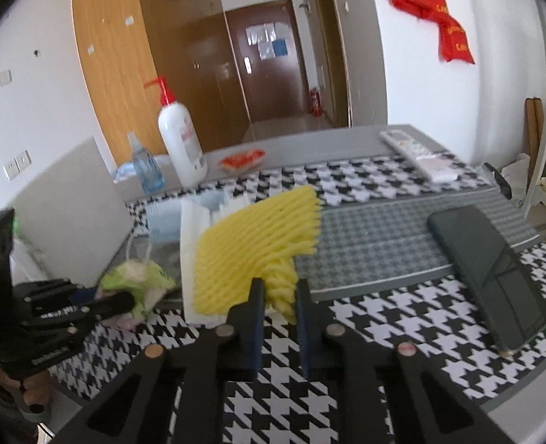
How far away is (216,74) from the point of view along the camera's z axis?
7.005 ft

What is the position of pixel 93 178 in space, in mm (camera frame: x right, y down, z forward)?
(-245, -60, 247)

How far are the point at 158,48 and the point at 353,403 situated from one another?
170.4 cm

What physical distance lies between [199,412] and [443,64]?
158.0 centimetres

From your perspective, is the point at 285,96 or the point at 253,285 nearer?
the point at 253,285

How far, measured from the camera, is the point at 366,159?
34.6 cm

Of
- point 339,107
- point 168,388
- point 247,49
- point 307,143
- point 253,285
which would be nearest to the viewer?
point 168,388

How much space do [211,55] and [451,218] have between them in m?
2.716

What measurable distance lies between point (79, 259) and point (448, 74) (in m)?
1.676

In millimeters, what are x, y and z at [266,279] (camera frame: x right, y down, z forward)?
(-3, 29, 116)

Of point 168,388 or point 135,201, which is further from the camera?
point 135,201

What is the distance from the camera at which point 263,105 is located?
3.481 m

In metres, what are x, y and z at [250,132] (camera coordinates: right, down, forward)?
(-0.333, -1.316, 3.270)

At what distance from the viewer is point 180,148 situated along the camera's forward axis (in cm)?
34.4

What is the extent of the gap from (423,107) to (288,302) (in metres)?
1.439

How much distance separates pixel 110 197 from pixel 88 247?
0.082 m

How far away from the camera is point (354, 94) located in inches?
63.28

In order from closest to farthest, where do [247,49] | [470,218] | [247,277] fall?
1. [247,277]
2. [470,218]
3. [247,49]

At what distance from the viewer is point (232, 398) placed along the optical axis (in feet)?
0.408

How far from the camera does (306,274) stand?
19.9 cm

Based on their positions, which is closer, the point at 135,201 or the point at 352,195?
the point at 352,195

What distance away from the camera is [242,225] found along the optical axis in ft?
0.496

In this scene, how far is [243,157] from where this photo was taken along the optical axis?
378 mm
